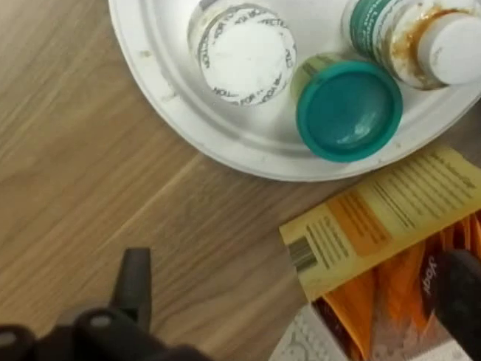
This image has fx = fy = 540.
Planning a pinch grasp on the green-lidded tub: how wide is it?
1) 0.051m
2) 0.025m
1) 0.051m
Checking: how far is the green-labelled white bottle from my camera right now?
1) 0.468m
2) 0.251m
2) 0.251m
